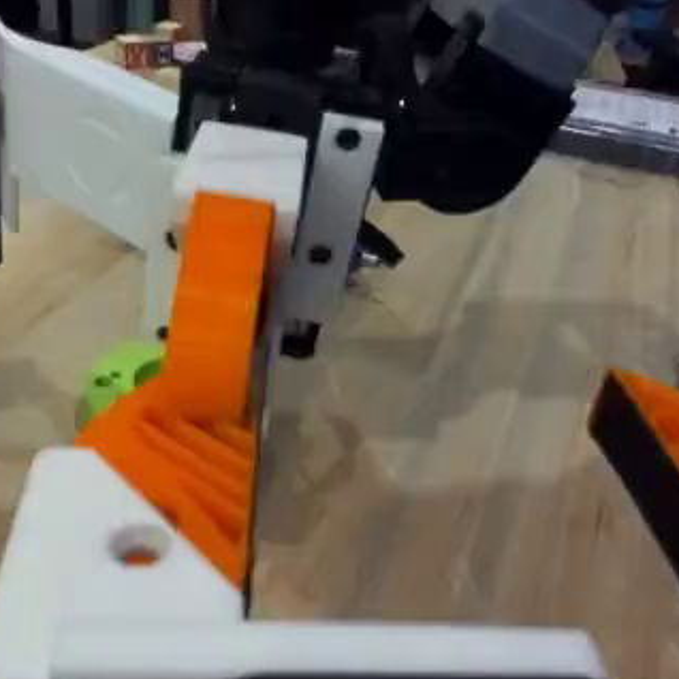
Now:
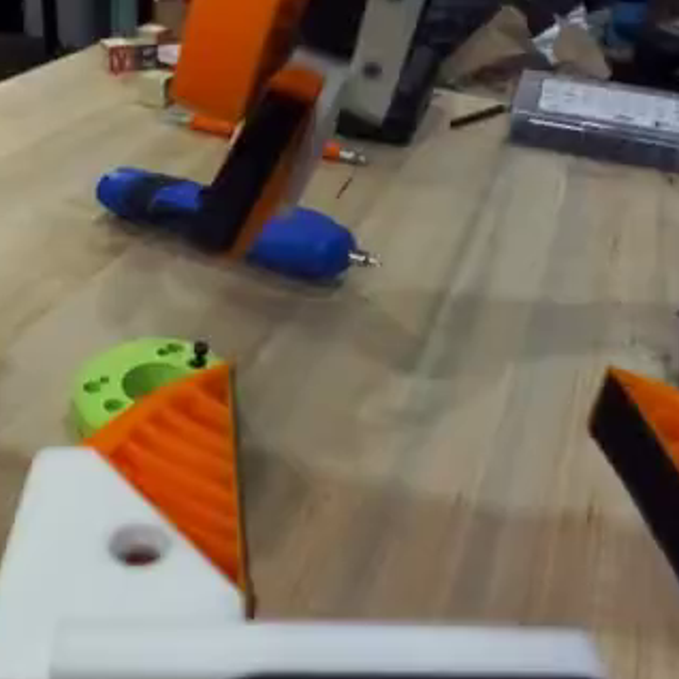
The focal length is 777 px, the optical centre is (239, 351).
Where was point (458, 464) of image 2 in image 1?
[467, 466]
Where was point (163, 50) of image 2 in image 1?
[178, 47]
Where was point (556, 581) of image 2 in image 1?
[563, 586]
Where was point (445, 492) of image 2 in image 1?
[453, 494]
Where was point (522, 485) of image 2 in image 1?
[531, 489]
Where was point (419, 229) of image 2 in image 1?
[432, 231]
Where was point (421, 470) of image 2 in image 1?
[430, 472]
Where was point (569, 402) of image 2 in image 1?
[579, 407]
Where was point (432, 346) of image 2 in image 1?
[443, 348]
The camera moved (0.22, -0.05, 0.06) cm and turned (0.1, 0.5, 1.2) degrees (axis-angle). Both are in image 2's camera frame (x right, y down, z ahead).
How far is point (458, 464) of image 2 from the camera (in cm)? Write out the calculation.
Match in image 1: (467, 466)
Lens distortion: small
Corrected for the turn = (467, 466) rotated by (-0.1, -0.5, -1.2) degrees = (462, 462)
Parallax in x = 462 - 458 = 4 px, too small to triangulate
Depth ≈ 41.3 cm
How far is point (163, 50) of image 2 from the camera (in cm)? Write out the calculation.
Match in image 1: (178, 47)
Lens distortion: small
Corrected for the turn = (178, 47) rotated by (-0.1, -0.5, -1.2) degrees = (165, 50)
Parallax in x = 165 - 163 = 2 px, too small to triangulate
Depth ≈ 94.3 cm
